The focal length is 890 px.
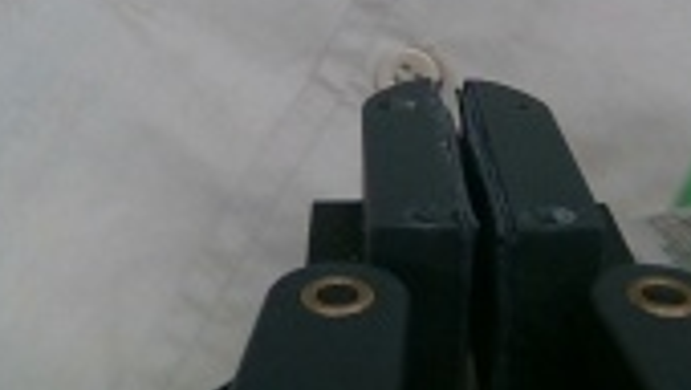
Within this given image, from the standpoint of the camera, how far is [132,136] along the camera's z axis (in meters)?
0.150

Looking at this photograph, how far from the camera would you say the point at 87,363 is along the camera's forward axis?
14.1 cm

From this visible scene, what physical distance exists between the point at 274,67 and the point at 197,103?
0.015 metres

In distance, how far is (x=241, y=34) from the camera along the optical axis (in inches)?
6.07

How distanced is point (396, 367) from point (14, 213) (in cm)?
10.0

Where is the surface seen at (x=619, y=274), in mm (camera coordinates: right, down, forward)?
(24, 7, 77)

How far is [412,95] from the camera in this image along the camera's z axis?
113 mm

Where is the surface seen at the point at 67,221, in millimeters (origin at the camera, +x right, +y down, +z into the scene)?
(-45, 4, 147)

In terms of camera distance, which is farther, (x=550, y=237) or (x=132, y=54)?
(x=132, y=54)

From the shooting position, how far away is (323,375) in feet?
0.215

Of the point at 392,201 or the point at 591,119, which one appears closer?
the point at 392,201

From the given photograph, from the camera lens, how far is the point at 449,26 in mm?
156

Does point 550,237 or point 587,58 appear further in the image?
point 587,58

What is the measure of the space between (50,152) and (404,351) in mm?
99

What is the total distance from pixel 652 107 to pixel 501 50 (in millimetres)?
28

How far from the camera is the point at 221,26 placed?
155mm

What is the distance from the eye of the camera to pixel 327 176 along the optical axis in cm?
14.8
